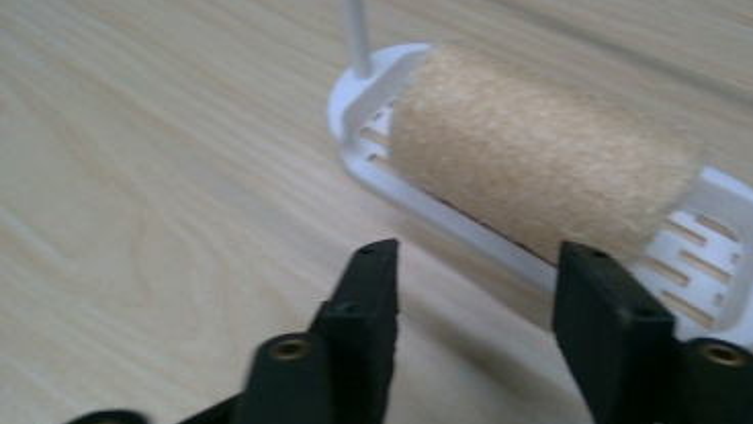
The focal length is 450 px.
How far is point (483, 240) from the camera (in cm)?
14.9
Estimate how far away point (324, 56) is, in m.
0.198
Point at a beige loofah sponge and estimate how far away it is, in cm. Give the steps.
Location: (559, 166)
Endpoints: (395, 104), (666, 216)
Apparent size = sqrt((666 - 395)^2 + (216 - 104)^2) = 293 px
Real size: about 7.8 cm
Depth = focal length * real size / apparent size = 450 * 7.8 / 293 = 12.0 cm
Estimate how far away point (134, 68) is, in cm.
19.3
